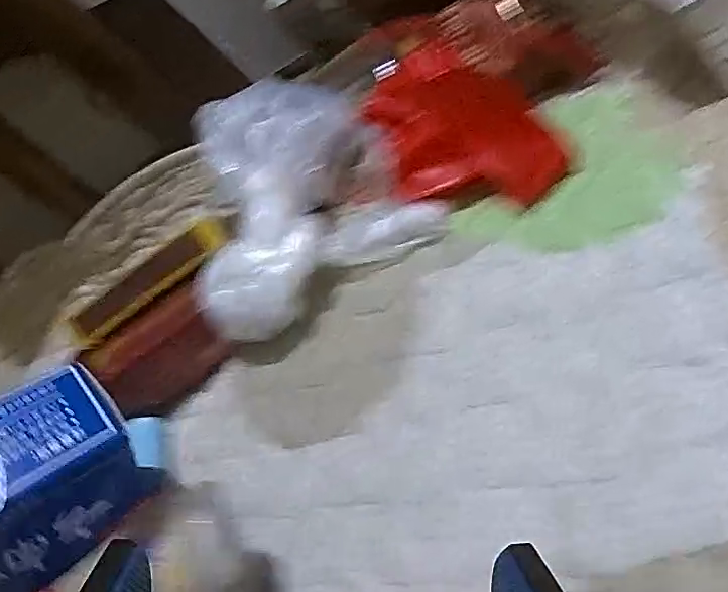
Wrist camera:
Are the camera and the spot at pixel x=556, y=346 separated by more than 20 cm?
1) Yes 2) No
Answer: 2
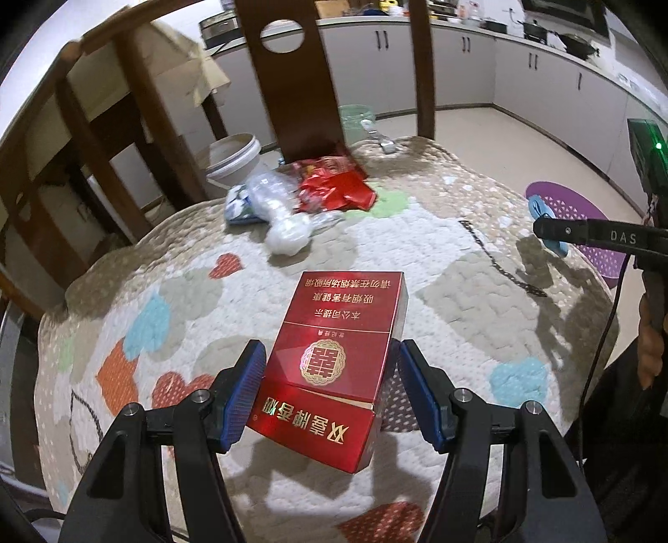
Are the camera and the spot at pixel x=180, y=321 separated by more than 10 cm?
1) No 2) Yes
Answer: 2
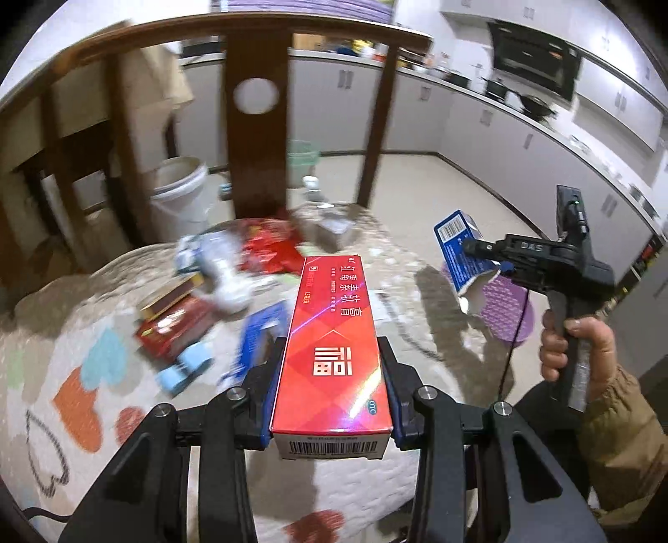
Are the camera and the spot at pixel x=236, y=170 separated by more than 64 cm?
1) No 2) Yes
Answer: 1
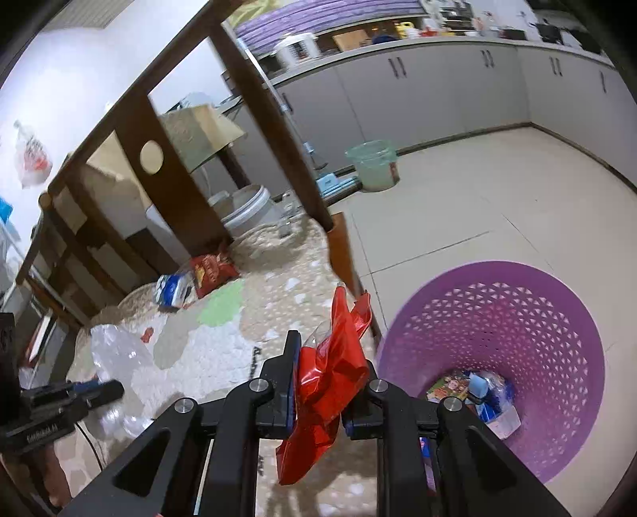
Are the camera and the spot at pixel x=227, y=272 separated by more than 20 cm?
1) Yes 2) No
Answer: 1
